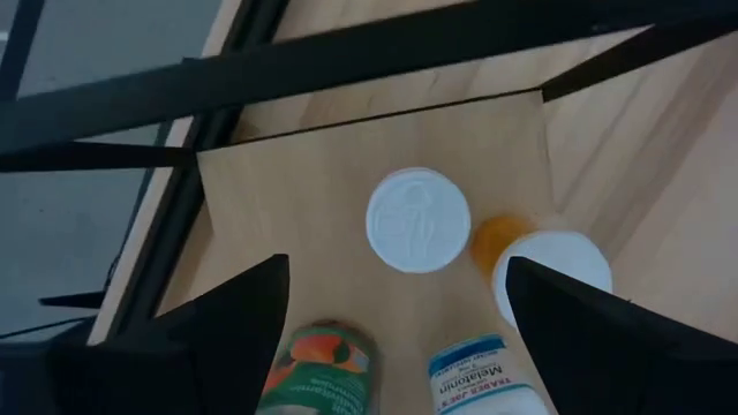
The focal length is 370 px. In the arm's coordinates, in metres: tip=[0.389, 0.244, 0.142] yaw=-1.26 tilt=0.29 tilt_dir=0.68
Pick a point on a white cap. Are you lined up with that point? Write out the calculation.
White cap: at (418, 219)
Where the gripper would land: (407, 255)
Offset right in the image ≈ 0.004 m
Offset up in the image ≈ 0.013 m
Image right, in the arm's axes = (cos(yaw), sin(yaw)) = (cos(-1.26), sin(-1.26)) = (0.306, -0.952)
Image up, in the arm's axes = (-sin(yaw), cos(yaw)) = (0.952, 0.306)
Move = offset right * image right + offset up * image up = 0.004 * (0.306, -0.952) + 0.013 * (0.952, 0.306) = (0.014, 0.000) m
New position = tip + move = (0.389, 0.244) + (0.014, 0.000) = (0.403, 0.244) m
Length of the move = sqrt(0.014^2 + 0.000^2) = 0.014 m
Lined up (within 0.02 m)? 0.014 < 0.02, so yes
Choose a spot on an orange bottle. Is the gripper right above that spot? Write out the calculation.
Orange bottle: at (497, 240)
Where the gripper would land: (407, 255)
Offset right in the image ≈ 0.042 m
Offset up in the image ≈ 0.000 m
Image right, in the arm's axes = (cos(yaw), sin(yaw)) = (cos(-1.26), sin(-1.26)) = (0.306, -0.952)
Image up, in the arm's axes = (-sin(yaw), cos(yaw)) = (0.952, 0.306)
Move = offset right * image right + offset up * image up = 0.042 * (0.306, -0.952) + 0.000 * (0.952, 0.306) = (0.013, -0.040) m
New position = tip + move = (0.389, 0.244) + (0.013, -0.040) = (0.402, 0.204) m
Length of the move = sqrt(0.013^2 + (-0.040)^2) = 0.042 m
Lined up (within 0.02 m)? 0.042 >= 0.02, so no
